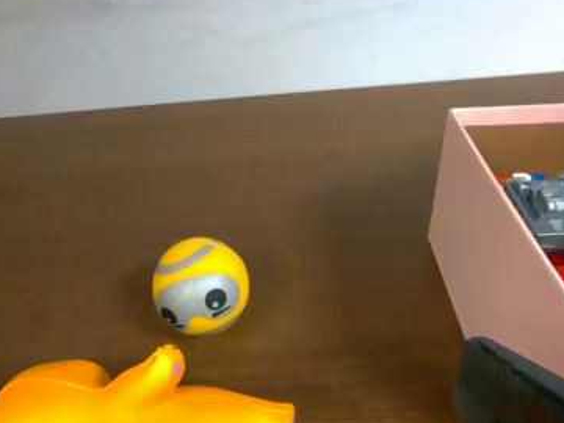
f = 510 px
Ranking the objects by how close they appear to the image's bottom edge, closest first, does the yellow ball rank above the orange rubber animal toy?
no
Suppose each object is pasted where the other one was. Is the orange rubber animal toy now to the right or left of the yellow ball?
right
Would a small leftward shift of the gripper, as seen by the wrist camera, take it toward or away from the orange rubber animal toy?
toward
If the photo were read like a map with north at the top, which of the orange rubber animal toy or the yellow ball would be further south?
the orange rubber animal toy
